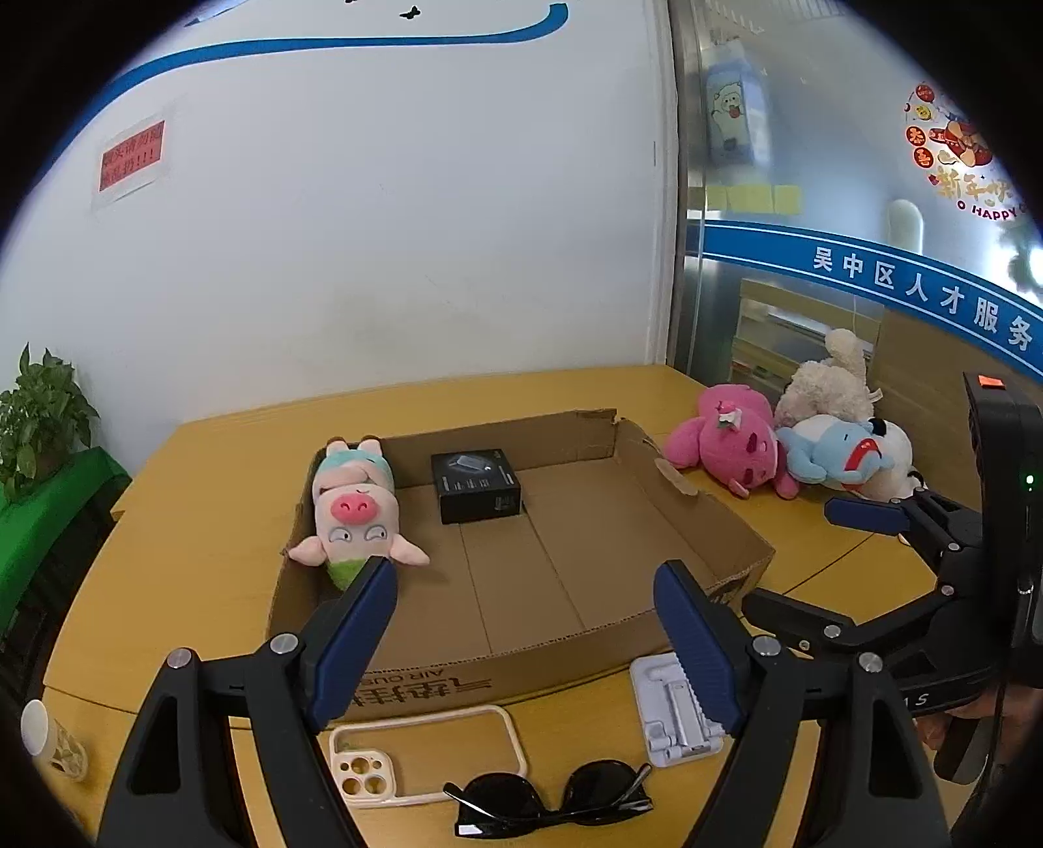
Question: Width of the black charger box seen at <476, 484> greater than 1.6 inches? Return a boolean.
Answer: True

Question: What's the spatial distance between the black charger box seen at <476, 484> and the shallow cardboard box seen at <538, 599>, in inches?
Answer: I'd say 6.4 inches.

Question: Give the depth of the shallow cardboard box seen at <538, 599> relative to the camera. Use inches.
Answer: 14.9 inches from the camera.

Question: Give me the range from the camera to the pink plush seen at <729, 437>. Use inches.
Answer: Its depth is about 20.4 inches.

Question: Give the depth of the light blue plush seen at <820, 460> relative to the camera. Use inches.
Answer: 19.2 inches or so.

